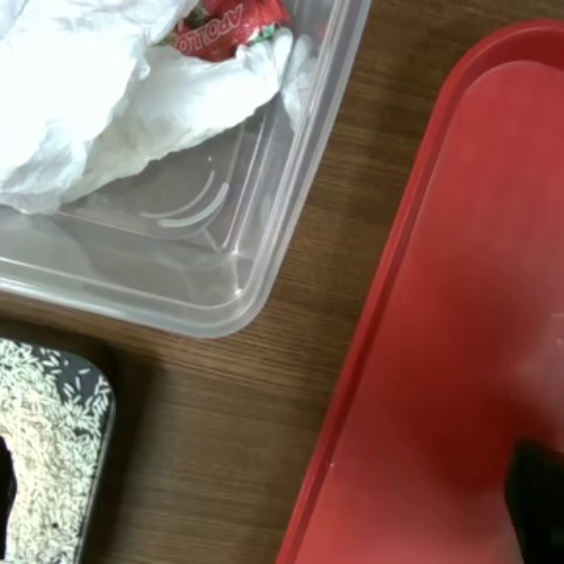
Distance of the red tray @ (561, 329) from the lens?
Options: 27 cm | 47 cm
27 cm
hmm, the red tray... left of my hand or right?
Options: left | right
right
